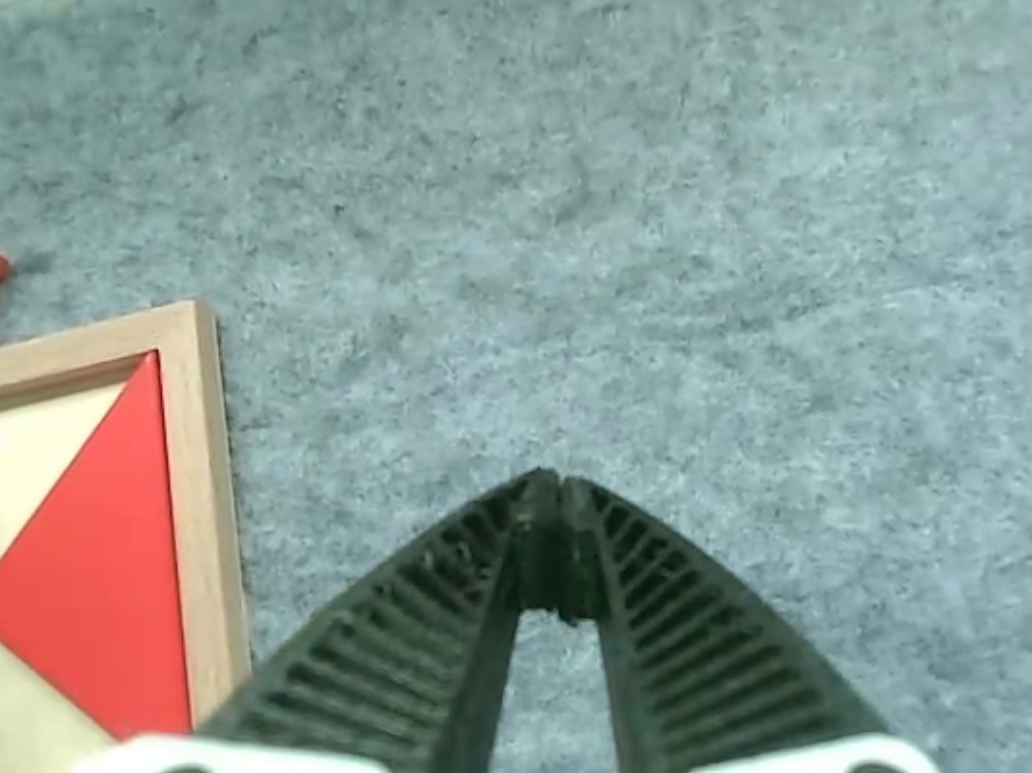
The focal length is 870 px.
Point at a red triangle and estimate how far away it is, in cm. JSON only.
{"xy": [82, 596], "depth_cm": 18.7}
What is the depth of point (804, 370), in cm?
19.2
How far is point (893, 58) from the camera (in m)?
0.209
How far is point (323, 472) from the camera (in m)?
0.197
